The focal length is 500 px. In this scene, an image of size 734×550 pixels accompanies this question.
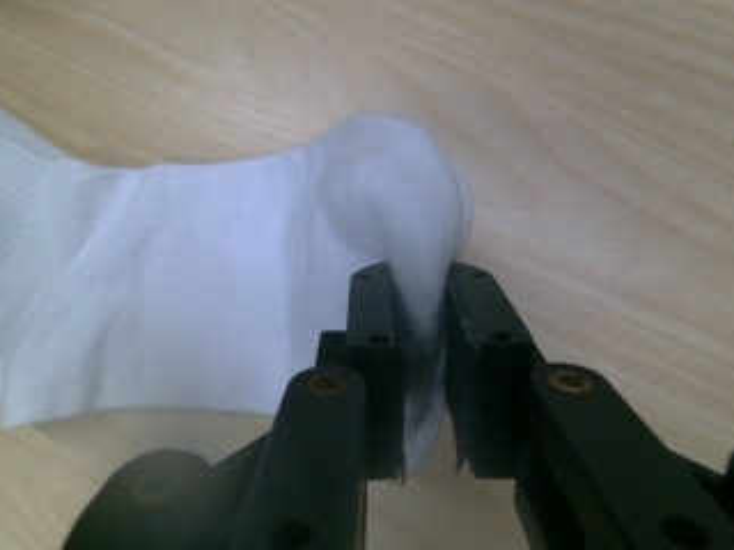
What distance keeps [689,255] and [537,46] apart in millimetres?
79

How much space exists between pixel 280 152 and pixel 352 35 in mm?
47

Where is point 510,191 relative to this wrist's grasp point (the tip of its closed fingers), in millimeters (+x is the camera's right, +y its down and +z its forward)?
(34, -33, 43)

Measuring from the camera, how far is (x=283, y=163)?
167 millimetres

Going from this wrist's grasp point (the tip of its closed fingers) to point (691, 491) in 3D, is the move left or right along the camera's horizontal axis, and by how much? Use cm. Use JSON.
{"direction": "right", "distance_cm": 2.3}

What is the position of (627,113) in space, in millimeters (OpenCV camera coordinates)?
(79, -49, 150)

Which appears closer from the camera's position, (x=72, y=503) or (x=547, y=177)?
(x=547, y=177)

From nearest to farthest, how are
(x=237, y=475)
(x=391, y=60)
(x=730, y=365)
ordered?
1. (x=237, y=475)
2. (x=730, y=365)
3. (x=391, y=60)

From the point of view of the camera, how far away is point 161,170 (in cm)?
17.5

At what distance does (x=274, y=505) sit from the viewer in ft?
0.167

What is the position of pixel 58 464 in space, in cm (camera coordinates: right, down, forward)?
(-10.9, 6.7, 17.7)

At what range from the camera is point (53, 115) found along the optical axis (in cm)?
19.0

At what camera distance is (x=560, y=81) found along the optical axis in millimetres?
154

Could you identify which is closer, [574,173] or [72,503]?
[574,173]

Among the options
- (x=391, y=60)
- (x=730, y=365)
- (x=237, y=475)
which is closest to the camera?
(x=237, y=475)

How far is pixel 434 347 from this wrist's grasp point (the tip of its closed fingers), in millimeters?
12

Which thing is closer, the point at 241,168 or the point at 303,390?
the point at 303,390

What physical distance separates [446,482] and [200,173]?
0.130 m

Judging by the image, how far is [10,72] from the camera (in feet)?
0.641

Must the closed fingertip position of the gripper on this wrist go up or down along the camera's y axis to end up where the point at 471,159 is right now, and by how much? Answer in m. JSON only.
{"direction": "up", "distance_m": 0.043}

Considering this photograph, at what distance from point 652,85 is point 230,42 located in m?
0.140

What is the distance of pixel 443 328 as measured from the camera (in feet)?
0.349

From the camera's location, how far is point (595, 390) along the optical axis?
69 mm

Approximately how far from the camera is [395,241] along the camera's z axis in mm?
113

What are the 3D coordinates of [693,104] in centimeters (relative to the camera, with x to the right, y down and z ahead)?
(9.7, -5.1, 14.6)

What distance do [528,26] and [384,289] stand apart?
0.370 ft

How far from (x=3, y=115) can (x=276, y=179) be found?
118 mm
